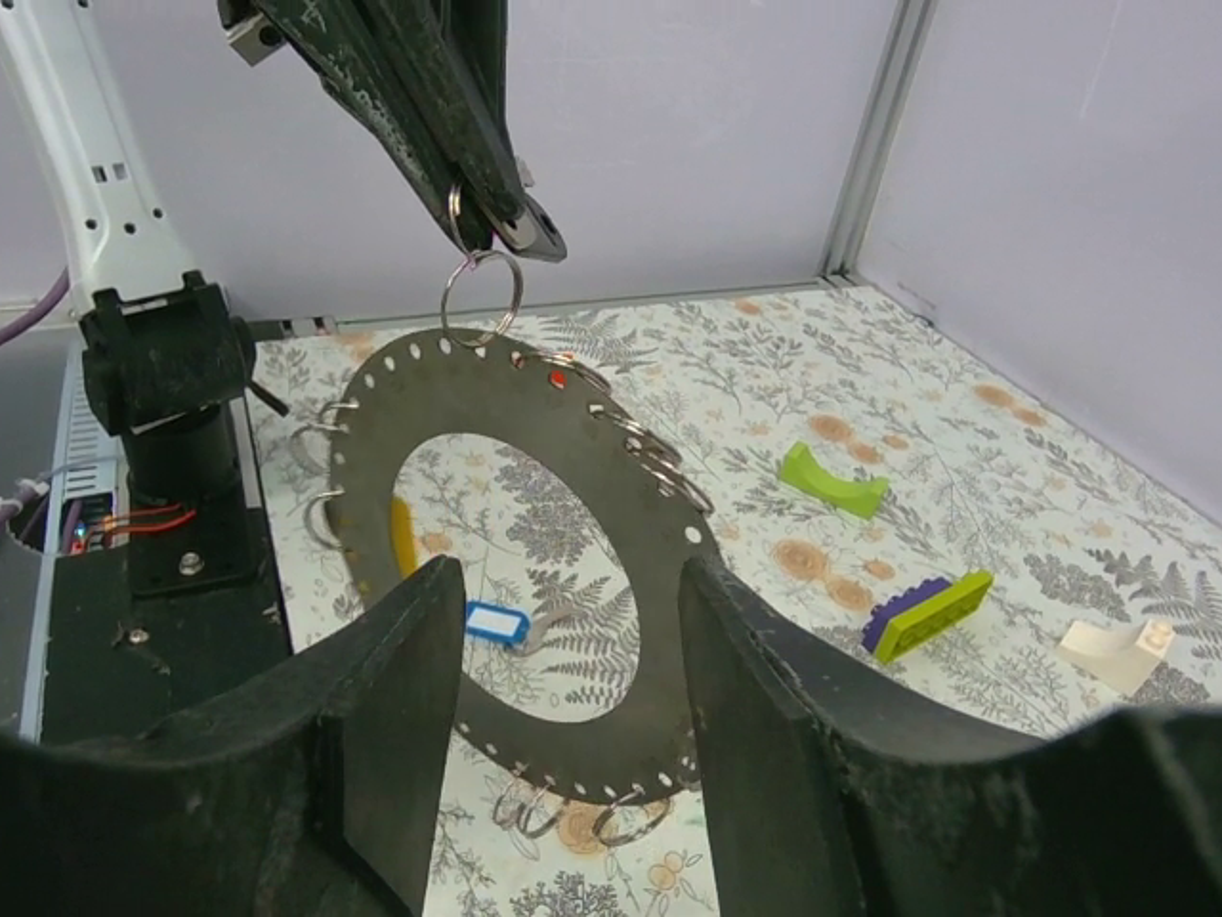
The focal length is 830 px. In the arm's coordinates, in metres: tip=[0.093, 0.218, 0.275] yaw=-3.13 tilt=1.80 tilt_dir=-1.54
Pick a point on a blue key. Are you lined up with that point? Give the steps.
Blue key: pixel (493, 623)
Going straight down, the gripper lands: below the picture
Error right in the picture ≈ -0.023 m
Error up in the picture ≈ 0.226 m
Picture right, in the arm's axes = (cos(yaw), sin(yaw)) = (cos(-3.13), sin(-3.13)) = (-1.000, -0.012)
Picture up, in the arm's axes = (-sin(yaw), cos(yaw)) = (0.012, -1.000)
Move = error right × picture right + error up × picture up = -0.023 × (-1.000, -0.012) + 0.226 × (0.012, -1.000) = (0.026, -0.226) m
Target = tip + move = (0.093, 0.218) + (0.026, -0.226) = (0.119, -0.008) m
Length of the move = √(0.026² + (-0.226)²) = 0.227 m
Lined up (within 0.02 m)? 0.227 ≥ 0.02, so no
